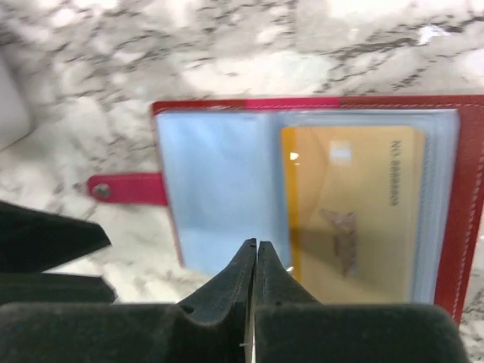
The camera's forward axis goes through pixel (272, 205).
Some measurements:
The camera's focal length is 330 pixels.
Determine where the gold VIP card lies with respect to the gripper's fingertips, reporting x, y, z in centimeters with camera axes x right, y down, z forward.
Answer:
[3.7, -3.0, -2.0]
